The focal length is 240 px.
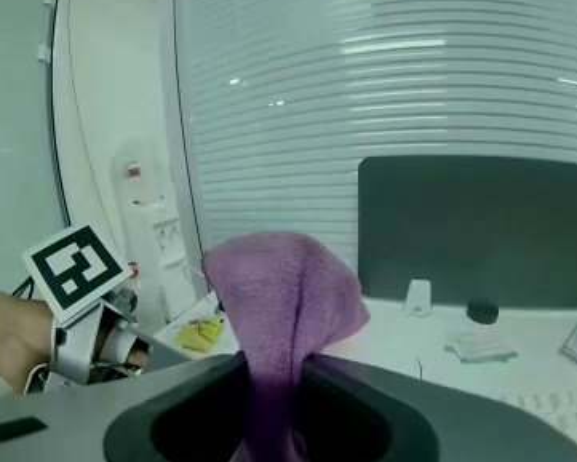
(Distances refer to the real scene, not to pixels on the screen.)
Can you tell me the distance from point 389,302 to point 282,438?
37.5 cm

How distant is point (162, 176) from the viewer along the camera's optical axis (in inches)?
59.72

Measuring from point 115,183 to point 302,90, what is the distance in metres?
1.490

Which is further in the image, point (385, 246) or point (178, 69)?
point (178, 69)

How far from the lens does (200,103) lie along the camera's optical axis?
19.77 inches

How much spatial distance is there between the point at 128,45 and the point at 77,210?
1110 millimetres

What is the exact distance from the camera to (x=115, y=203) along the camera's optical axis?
136.8cm

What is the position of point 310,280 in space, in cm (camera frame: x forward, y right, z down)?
(10.1, 1.0, 2.1)

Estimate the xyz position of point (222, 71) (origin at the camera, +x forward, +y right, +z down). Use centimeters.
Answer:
(46.0, -13.9, -35.1)

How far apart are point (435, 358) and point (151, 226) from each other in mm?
1577

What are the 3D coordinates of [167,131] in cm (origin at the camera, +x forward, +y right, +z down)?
(51.0, -28.6, -23.8)

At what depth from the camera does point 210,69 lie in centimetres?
46.9

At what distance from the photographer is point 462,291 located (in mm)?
352

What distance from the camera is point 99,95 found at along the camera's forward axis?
1124 mm

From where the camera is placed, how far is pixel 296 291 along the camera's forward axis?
0.097 metres

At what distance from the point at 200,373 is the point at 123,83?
1.824 m

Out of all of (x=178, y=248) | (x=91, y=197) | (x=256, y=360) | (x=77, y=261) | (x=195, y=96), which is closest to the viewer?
(x=256, y=360)

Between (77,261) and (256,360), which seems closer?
(256,360)

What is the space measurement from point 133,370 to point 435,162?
1.387 ft

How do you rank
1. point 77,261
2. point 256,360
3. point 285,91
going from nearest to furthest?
1. point 256,360
2. point 77,261
3. point 285,91

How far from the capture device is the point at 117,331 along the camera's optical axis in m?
0.147

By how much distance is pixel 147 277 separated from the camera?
1.456 m

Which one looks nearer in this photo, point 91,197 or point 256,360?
point 256,360
